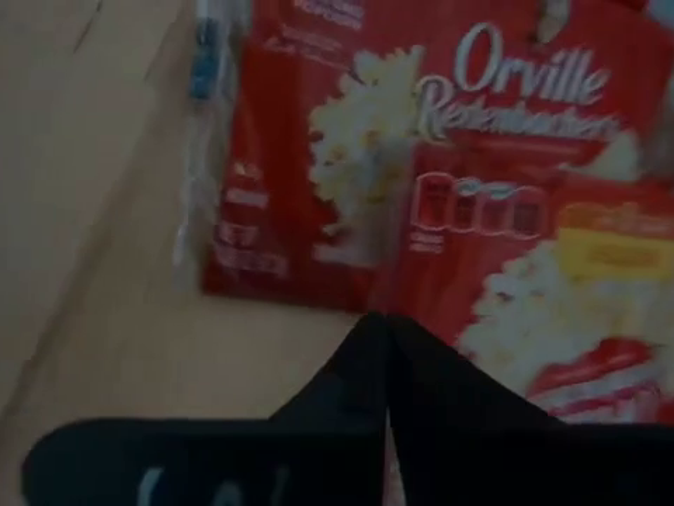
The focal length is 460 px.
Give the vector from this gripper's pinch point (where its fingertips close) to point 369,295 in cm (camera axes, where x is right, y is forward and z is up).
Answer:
(-0.4, 1.5, 0.9)

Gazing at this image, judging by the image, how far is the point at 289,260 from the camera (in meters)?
0.119

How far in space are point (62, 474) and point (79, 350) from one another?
91 mm

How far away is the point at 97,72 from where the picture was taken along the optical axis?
0.390 ft

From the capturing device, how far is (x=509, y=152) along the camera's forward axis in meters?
0.127

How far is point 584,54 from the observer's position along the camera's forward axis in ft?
0.436

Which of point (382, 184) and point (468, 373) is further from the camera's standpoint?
point (382, 184)

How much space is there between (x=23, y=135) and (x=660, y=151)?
19.2 cm

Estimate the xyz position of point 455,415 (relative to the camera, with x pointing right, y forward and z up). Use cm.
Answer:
(1.6, 6.1, -2.2)

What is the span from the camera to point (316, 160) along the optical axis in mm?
114

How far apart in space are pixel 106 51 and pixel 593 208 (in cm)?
14.5

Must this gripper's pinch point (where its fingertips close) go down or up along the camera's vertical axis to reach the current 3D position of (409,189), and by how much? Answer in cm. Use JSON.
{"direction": "up", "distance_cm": 3.7}

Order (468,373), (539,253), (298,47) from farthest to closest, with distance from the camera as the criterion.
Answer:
(539,253) > (298,47) > (468,373)

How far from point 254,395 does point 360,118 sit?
0.267 ft

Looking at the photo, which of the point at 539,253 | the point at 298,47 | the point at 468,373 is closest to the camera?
the point at 468,373

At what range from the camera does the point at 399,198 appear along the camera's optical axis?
11.9 cm

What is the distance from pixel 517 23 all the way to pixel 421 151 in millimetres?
46

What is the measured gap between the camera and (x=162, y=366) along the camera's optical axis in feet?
0.399

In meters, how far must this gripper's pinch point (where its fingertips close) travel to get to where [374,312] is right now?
0.007

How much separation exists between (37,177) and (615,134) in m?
0.166

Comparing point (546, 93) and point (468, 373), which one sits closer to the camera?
point (468, 373)

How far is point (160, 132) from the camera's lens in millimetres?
124

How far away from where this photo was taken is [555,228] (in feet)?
0.433

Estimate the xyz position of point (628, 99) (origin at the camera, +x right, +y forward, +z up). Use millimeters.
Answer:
(93, 142, 49)

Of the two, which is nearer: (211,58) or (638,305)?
(211,58)

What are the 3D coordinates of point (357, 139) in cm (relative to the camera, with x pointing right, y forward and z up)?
(0.5, 11.6, 2.9)

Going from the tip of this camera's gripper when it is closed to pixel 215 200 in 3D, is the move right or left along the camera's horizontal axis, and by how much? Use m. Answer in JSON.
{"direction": "left", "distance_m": 0.044}
